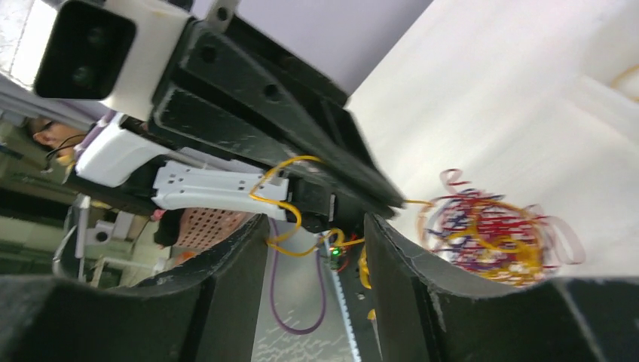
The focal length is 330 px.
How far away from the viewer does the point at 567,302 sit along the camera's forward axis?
0.107 feet

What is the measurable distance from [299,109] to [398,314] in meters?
0.105

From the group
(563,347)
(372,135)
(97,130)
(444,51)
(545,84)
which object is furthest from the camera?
(372,135)

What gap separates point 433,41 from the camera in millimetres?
563

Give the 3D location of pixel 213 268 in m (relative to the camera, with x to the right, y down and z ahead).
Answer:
(-0.027, 0.022, 0.084)

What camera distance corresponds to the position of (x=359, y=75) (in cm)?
72.4

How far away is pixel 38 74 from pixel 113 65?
0.028 meters

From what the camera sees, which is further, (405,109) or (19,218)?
(19,218)

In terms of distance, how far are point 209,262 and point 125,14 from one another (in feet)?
0.389

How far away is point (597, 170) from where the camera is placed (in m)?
0.317

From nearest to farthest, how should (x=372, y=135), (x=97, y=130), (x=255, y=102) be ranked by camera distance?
(x=255, y=102) < (x=97, y=130) < (x=372, y=135)

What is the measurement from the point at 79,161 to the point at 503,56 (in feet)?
1.889

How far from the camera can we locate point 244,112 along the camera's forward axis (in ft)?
0.529

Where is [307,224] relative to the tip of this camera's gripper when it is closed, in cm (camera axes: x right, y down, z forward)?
(-1.4, 4.5, 33.0)

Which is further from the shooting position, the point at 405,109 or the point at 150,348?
the point at 405,109

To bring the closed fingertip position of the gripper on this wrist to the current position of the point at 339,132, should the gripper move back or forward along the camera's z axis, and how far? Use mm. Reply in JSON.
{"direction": "forward", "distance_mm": 39}

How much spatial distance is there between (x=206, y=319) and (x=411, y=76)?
0.587 m

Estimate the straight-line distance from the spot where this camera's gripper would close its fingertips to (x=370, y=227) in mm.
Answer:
31

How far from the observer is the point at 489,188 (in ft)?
1.307

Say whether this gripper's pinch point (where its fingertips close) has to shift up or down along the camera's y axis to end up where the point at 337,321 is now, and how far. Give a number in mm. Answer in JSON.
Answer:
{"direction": "down", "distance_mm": 207}

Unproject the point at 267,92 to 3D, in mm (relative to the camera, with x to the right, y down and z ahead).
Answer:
(-24, -43, 157)

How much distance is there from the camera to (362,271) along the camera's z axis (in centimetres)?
50.7

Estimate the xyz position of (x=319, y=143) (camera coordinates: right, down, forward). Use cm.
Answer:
(0.1, -1.8, 15.5)

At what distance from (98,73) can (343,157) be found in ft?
0.376

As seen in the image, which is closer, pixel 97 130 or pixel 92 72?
pixel 92 72

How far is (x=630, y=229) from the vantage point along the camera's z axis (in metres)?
0.285

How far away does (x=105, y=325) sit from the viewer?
0.041 m
